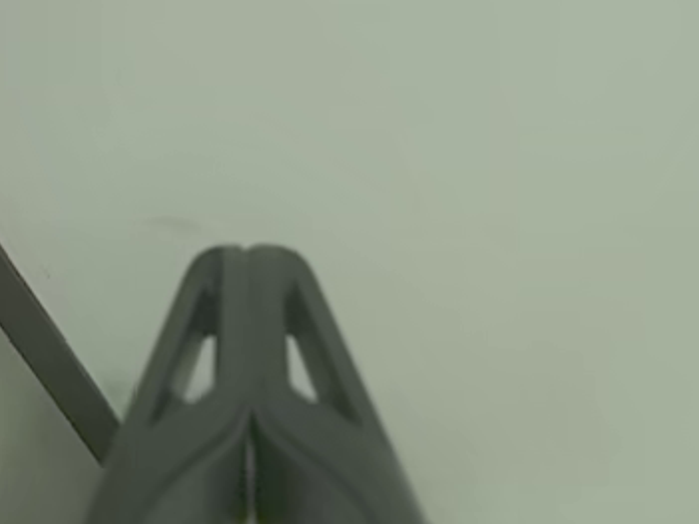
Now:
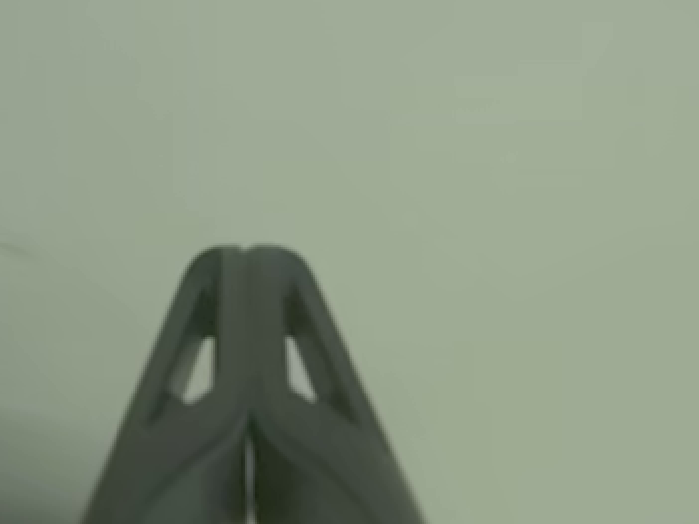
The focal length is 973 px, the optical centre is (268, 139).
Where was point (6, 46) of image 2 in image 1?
[140, 34]
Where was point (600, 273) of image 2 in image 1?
out of view
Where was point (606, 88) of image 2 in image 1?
out of view
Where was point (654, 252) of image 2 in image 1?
out of view
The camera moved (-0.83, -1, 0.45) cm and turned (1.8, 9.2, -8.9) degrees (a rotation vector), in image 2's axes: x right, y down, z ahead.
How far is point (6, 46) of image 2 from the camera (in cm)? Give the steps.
Same point in image 1: (140, 34)
Lens distortion: small
With the camera's turn undone = (140, 34) rotated by (-1.8, -9.2, 8.9) degrees = (-6, 30)
Disparity in y = 30 - 46 = -16 px
Pixels from centre = 30 - 139 = -109 px
Depth = (focal length × move down - pixels from centre × move ahead) / disparity = (973 × (-1) - (-109) × 0.45) / (-16) = (-973 - (-49.05)) / (-16) = -923.95 / (-16) = 57.7 cm
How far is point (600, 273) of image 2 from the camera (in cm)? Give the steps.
Same point in image 1: out of view, so can't triangulate
Depth by eye ≈ 63.3 cm
